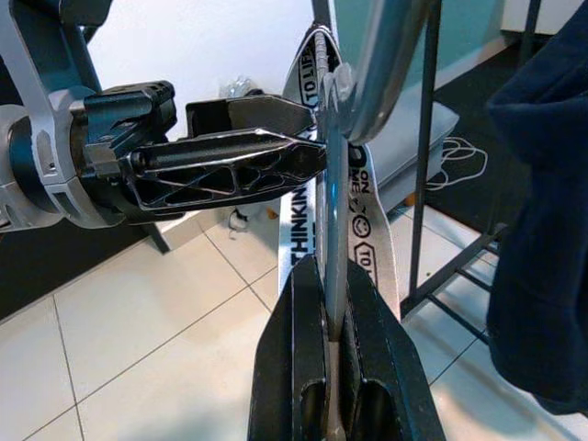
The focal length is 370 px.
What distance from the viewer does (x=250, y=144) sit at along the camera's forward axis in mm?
125

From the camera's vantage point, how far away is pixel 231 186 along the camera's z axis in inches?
5.19

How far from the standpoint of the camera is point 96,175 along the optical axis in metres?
0.14

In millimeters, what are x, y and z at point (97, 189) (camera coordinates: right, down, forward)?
(-79, -10, 149)

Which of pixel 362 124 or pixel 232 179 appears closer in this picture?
pixel 362 124

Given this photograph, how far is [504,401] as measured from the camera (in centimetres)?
81.7

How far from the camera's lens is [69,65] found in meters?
0.16

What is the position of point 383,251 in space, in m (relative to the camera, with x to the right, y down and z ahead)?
(0.030, 0.012, 0.122)

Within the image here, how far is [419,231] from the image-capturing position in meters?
0.75

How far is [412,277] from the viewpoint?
82.5 centimetres

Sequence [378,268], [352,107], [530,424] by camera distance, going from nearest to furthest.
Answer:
[352,107] < [378,268] < [530,424]

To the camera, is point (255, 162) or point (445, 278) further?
point (445, 278)

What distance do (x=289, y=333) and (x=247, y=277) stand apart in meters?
1.03

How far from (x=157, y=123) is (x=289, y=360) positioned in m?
0.12

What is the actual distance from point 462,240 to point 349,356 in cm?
106.2

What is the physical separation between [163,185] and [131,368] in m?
1.01

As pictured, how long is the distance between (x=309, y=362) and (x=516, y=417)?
3.164ft

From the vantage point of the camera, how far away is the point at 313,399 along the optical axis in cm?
6.3

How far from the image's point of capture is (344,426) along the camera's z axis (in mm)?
70

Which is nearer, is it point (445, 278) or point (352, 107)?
point (352, 107)

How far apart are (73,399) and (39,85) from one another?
1077 millimetres

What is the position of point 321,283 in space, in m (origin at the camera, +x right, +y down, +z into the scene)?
(0.006, 0.015, 0.083)

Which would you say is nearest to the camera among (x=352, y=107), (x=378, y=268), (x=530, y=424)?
(x=352, y=107)
